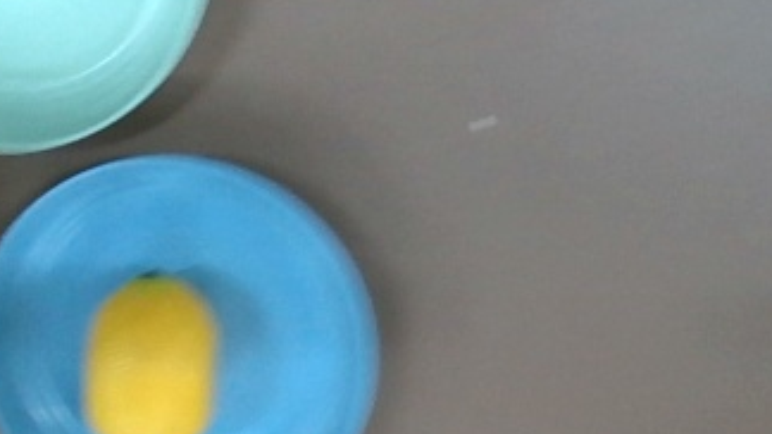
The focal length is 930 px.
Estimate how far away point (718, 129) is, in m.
0.453
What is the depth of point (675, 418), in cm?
48.2
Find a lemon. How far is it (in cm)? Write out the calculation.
Pixel: (151, 368)
Edges: (84, 368), (215, 368)
Size in pixels = 215 - 84 = 131 px
Physical size: about 5.9 cm
Depth = focal length * physical size / size in pixels = 930 * 5.9 / 131 = 41.9 cm
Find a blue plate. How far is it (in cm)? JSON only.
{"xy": [287, 318], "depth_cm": 46.8}
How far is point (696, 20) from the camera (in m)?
0.444
